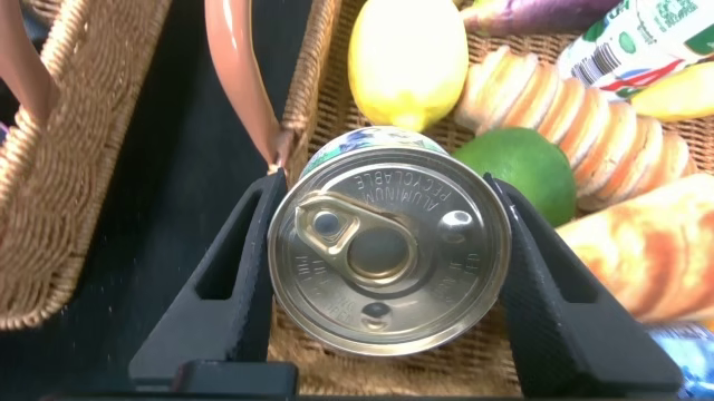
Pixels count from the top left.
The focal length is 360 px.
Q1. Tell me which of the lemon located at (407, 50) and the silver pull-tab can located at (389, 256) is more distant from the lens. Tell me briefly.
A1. My answer is the lemon.

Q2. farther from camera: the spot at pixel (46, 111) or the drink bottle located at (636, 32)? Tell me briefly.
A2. The drink bottle located at (636, 32) sits farther back.

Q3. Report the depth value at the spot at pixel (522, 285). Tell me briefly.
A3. Its depth is about 3.8 inches.

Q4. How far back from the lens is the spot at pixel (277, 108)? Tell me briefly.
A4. The spot at pixel (277, 108) sits about 8.8 inches away.

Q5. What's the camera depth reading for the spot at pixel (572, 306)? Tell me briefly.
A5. Looks like 3.2 inches.

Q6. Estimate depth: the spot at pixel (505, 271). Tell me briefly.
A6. I'd estimate 4.2 inches.

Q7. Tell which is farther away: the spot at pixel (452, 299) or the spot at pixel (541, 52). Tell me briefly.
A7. Probably the spot at pixel (541, 52).

